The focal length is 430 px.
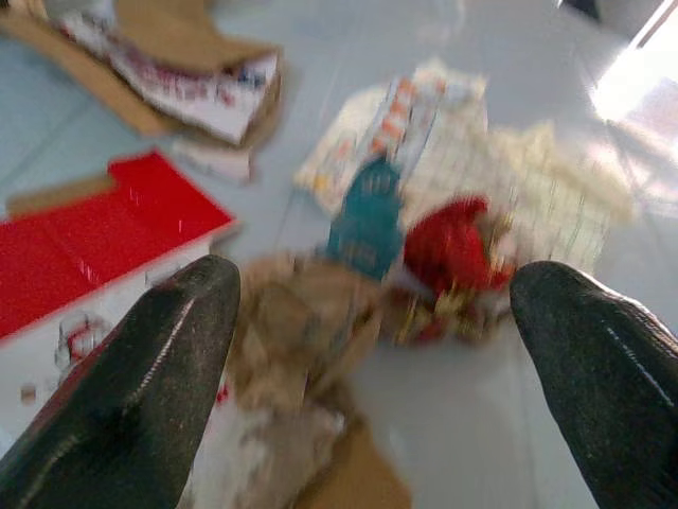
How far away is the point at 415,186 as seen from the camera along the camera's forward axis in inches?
8.25

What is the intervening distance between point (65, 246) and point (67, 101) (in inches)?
3.57

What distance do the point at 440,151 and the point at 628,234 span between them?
0.127 m

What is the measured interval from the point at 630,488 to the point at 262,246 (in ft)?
0.443

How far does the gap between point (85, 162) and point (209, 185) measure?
4.9 centimetres

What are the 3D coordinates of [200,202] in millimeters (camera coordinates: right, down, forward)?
(-53, -19, 174)

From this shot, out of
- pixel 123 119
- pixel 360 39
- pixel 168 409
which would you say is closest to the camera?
pixel 168 409

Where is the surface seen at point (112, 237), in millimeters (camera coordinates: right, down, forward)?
(-76, -4, 150)

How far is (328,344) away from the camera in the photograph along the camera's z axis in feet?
0.385

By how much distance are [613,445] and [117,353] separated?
7.6 cm

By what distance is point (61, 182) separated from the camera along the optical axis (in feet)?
0.548

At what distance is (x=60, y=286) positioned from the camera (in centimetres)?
13.2

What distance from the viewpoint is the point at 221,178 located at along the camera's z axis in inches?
7.46

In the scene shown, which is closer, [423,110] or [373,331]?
[373,331]

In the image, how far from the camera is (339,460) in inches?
4.94

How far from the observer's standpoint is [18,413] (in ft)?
0.360

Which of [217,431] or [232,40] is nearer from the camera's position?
[217,431]

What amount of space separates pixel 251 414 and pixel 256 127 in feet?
0.457

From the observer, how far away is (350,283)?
118 mm

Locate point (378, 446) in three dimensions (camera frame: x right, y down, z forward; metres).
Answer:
(0.014, 0.061, 0.134)

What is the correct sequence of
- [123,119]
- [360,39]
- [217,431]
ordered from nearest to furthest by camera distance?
[217,431] → [123,119] → [360,39]

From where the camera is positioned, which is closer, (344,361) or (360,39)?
(344,361)

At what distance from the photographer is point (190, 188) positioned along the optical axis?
178 mm
